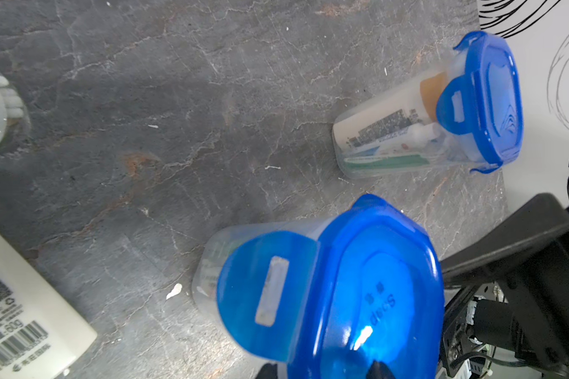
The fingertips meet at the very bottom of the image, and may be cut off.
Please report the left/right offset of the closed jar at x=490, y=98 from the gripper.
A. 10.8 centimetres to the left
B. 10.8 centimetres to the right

B

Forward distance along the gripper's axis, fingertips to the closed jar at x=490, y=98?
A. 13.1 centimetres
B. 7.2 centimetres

A

